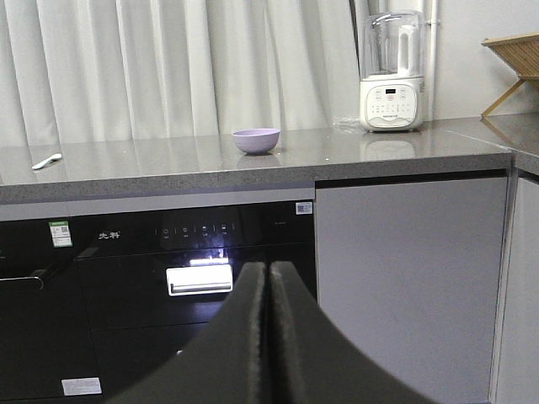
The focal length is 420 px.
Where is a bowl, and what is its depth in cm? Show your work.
Pixel: (258, 140)
Endpoints: (234, 140), (277, 140)
Size in pixels = 277 - 234 = 43 px
Real size: about 11.4 cm
Distance = focal length * real size / size in pixels = 420 * 11.4 / 43 = 111.3 cm
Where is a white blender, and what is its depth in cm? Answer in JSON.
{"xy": [392, 103], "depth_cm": 130.1}
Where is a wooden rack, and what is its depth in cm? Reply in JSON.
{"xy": [517, 50], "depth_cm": 133.5}
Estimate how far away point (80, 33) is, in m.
1.508
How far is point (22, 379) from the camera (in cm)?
112.8
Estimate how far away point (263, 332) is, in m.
0.095
